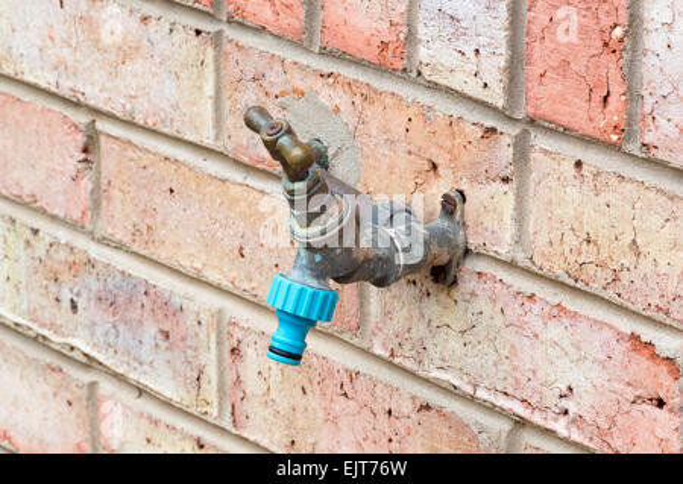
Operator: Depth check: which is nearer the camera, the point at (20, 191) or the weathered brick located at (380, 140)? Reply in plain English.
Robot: That's the weathered brick located at (380, 140).
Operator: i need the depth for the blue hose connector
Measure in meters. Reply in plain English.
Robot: Its depth is about 1.17 m.
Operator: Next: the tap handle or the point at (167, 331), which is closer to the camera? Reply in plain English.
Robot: The tap handle is closest.
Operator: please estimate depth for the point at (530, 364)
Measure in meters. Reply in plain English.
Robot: 1.23 m or so.
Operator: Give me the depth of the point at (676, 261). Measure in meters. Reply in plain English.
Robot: Around 1.14 m.
